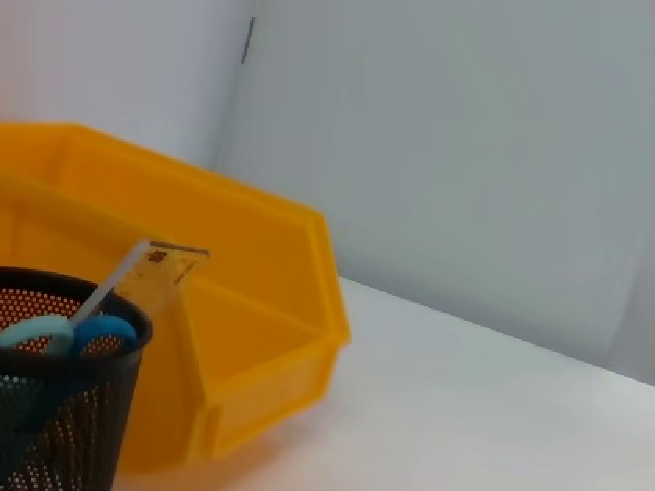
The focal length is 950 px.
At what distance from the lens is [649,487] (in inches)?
23.13

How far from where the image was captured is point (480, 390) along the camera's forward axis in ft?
2.21

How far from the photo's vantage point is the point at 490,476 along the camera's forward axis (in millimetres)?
546

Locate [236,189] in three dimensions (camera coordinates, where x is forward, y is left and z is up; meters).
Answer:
(0.535, 0.051, 0.031)

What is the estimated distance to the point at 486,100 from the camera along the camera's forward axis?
2.712 feet

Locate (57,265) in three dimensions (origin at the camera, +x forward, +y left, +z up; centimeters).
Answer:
(43.4, 12.2, -0.9)

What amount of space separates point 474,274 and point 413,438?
1.013 feet

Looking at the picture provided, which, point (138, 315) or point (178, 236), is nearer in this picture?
point (138, 315)

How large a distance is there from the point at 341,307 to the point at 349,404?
0.10 meters

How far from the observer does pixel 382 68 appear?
0.85 meters

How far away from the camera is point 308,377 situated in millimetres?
495

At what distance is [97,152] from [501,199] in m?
0.40

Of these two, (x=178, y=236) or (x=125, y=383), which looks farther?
(x=178, y=236)

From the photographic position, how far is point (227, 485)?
0.46 meters

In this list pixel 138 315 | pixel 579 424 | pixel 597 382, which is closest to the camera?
pixel 138 315

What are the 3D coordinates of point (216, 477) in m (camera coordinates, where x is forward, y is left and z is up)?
(0.468, 0.053, -0.112)

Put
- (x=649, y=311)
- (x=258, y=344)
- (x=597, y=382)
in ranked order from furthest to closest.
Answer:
(x=649, y=311), (x=597, y=382), (x=258, y=344)

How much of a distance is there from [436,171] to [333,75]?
13.0cm

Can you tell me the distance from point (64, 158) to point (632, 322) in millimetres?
2227

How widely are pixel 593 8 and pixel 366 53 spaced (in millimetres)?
200

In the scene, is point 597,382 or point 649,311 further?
point 649,311

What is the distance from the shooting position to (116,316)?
0.35 meters

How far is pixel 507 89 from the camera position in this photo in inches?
32.28
